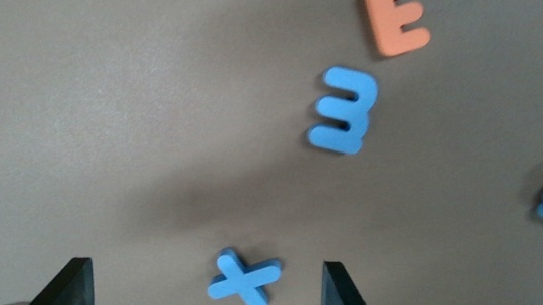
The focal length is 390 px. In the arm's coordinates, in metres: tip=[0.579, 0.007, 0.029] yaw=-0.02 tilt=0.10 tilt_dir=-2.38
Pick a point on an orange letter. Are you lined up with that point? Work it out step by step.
Orange letter: at (388, 17)
Spot straight below the gripper: (217, 243)
Error right in the picture ~ 0.078 m
Error up in the picture ~ 0.109 m
Picture right, in the arm's axes = (cos(yaw), sin(yaw)) = (cos(-0.02), sin(-0.02)) = (1.000, -0.020)
Picture up, in the arm's axes = (-sin(yaw), cos(yaw)) = (0.020, 1.000)
Move = error right * picture right + error up * picture up = 0.078 * (1.000, -0.020) + 0.109 * (0.020, 1.000) = (0.080, 0.107) m
Goal = tip + move = (0.579, 0.007) + (0.080, 0.107) = (0.659, 0.114) m
Distance to move = sqrt(0.080**2 + 0.107**2) = 0.134 m
Lined up (within 0.02 m)? 0.134 >= 0.02, so no
